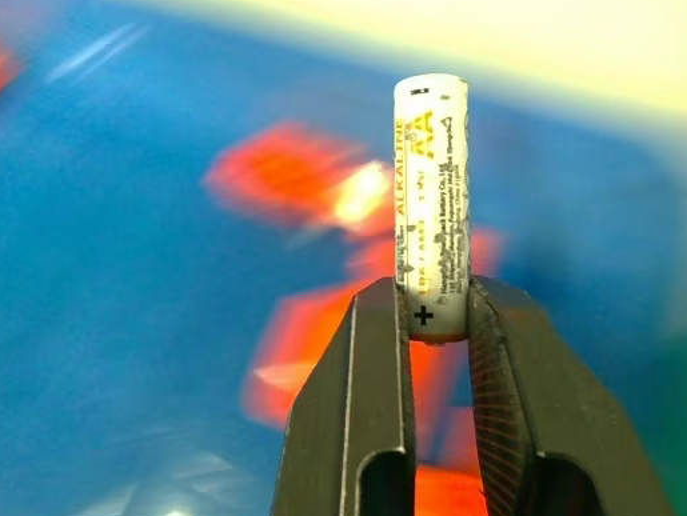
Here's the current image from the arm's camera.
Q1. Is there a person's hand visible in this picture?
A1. No, there is no hand in view.

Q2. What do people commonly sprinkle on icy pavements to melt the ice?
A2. Salt

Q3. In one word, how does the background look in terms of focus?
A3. Blurry

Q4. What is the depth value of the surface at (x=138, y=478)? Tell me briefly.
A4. 0.144 metres or so.

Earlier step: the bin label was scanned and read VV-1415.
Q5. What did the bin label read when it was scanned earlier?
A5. VV-1415

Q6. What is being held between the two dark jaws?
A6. A white AA battery is held between the jaws.

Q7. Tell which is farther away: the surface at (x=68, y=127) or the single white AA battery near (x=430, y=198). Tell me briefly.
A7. The surface at (x=68, y=127) is the more distant one.

